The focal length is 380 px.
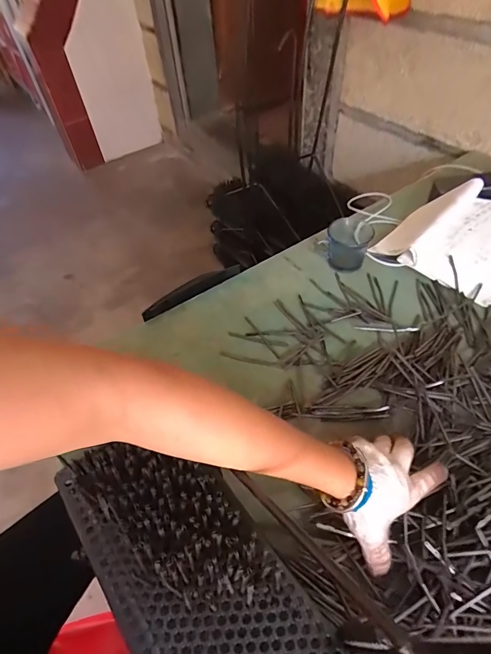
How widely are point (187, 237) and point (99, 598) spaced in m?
1.418

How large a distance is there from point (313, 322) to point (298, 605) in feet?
1.365

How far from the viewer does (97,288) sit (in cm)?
168.1

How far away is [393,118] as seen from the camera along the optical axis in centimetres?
115.4

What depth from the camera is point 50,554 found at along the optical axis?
469mm

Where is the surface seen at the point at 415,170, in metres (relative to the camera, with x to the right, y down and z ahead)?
(0.491, -0.443, 1.146)

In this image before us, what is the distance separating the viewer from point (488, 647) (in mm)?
317

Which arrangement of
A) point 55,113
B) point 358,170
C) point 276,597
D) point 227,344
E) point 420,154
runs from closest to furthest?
point 276,597 → point 227,344 → point 420,154 → point 358,170 → point 55,113

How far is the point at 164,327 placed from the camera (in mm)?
632

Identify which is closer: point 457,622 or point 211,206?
point 457,622

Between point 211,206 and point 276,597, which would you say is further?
point 211,206

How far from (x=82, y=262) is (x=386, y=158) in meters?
1.248

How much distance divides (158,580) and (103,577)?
50 mm

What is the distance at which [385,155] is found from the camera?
121.7 centimetres

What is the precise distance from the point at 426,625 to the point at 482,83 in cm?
103.8

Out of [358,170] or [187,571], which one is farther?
[358,170]

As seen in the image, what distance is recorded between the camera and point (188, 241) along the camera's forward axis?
1783 mm

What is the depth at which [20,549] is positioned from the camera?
472 millimetres

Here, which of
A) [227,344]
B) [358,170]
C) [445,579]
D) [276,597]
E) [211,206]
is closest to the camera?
[276,597]

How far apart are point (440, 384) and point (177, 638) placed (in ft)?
1.398

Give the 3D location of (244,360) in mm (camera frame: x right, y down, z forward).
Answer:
(-2, 55, 576)

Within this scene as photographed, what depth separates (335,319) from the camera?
621mm

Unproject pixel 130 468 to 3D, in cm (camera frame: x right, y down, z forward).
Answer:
(-11.1, 13.8, 35.2)
